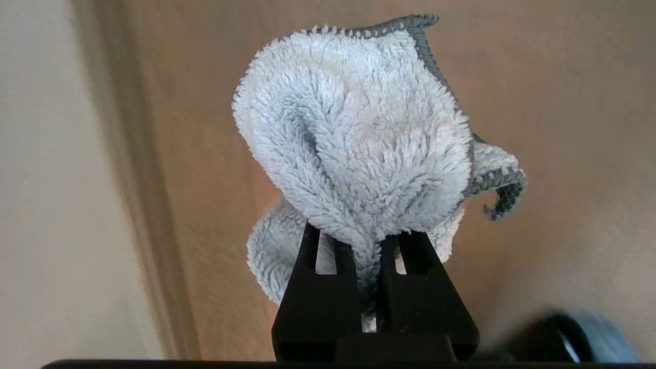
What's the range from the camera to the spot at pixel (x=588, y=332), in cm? 42.5 centimetres
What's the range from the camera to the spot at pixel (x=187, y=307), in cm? 54.9 centimetres
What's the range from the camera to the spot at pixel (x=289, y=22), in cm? 35.9 centimetres
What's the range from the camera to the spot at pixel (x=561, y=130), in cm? 38.6 centimetres
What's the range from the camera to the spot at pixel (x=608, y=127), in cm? 37.9 centimetres
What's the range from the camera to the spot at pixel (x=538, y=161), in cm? 40.4 centimetres
